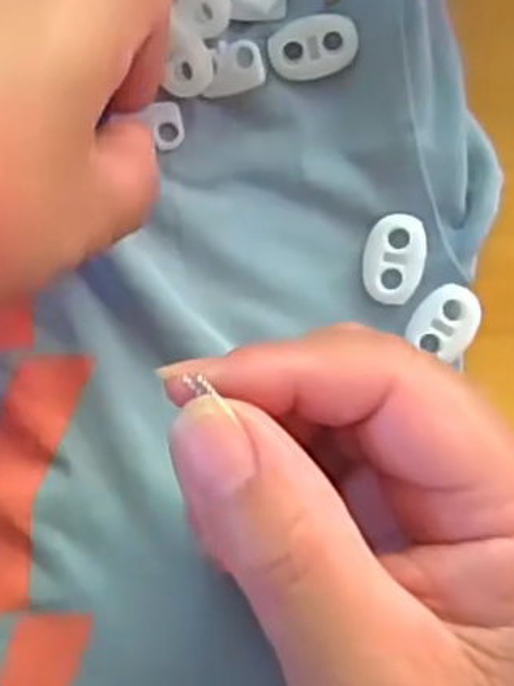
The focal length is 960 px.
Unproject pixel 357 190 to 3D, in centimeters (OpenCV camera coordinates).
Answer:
(2.5, -3.9, 24.4)

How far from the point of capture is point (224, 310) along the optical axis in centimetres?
24.3

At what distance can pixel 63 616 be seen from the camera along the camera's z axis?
232mm

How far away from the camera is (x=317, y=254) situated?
246mm

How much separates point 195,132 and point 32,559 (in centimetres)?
11.3

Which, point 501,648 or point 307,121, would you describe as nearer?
point 501,648

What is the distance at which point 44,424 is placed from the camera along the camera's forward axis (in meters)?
0.233

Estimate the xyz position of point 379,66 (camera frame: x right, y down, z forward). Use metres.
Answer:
(0.030, -0.069, 0.239)

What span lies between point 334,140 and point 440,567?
11.4cm

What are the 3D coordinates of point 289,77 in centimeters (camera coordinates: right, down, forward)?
(0.8, -6.7, 24.3)

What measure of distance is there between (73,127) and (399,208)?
4.00 inches

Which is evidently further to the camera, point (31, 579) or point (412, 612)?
point (31, 579)

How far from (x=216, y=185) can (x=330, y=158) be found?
30mm

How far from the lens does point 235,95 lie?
0.241 meters

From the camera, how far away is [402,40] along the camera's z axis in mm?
234

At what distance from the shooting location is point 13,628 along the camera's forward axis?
231 mm

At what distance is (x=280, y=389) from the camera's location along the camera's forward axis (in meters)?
0.173

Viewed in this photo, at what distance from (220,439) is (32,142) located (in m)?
0.061

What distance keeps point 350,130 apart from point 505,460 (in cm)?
10.3

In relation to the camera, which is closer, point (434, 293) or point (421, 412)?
point (421, 412)

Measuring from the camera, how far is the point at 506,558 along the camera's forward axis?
0.172 meters
